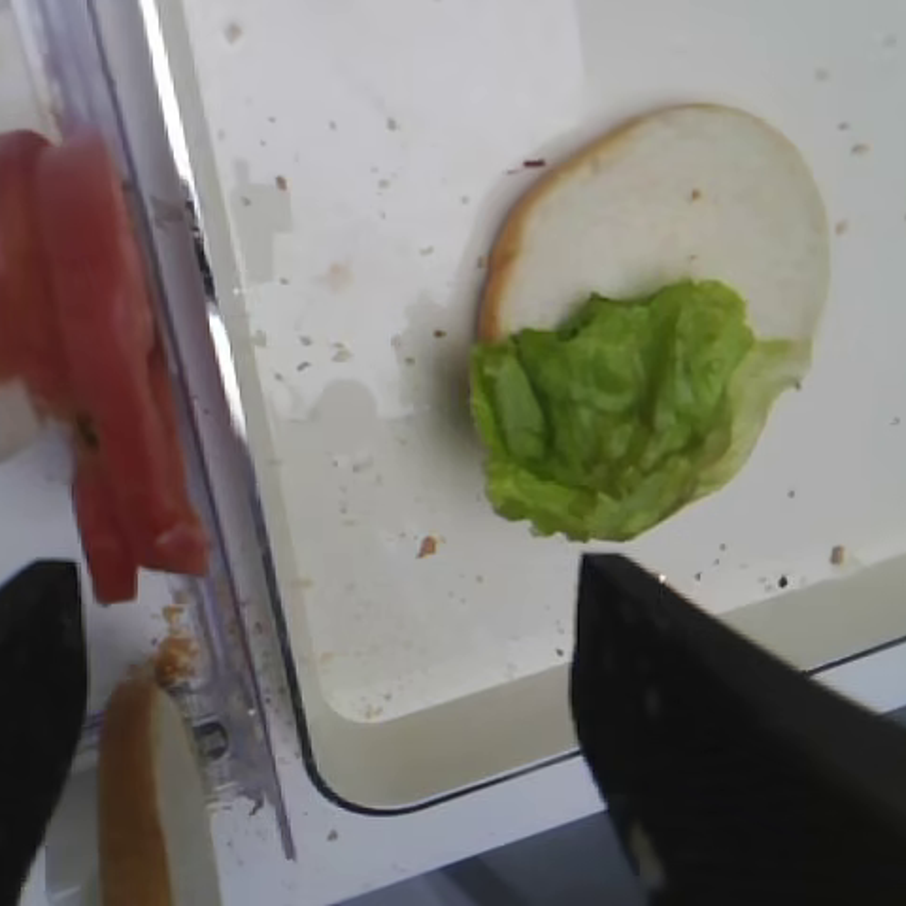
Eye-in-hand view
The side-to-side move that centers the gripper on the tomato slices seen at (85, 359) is 3.8 cm left.
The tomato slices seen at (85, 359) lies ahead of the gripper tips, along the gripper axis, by 3.6 cm.
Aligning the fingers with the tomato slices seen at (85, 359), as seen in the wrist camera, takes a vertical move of 2.4 cm up.
